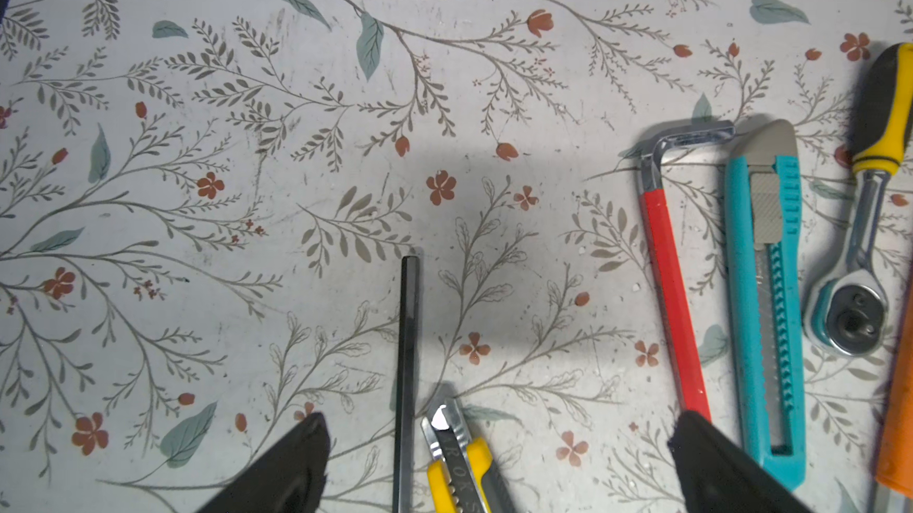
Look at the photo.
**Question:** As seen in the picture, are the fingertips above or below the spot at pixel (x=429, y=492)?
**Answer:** Above.

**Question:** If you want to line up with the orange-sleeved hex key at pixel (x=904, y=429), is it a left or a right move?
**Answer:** Right.

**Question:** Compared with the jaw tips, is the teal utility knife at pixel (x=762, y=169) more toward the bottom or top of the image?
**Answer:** Top.

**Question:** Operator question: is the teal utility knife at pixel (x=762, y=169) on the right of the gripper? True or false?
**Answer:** True.

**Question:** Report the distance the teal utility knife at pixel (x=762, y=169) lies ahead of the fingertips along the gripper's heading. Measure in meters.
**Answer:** 0.100 m.

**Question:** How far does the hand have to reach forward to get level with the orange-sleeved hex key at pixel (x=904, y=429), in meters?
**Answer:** 0.037 m.

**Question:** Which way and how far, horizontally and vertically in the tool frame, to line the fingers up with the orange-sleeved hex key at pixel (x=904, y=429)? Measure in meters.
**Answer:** 0.177 m right, 0.053 m down.

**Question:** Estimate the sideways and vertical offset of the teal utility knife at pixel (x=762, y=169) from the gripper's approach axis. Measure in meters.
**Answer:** 0.127 m right, 0.037 m up.

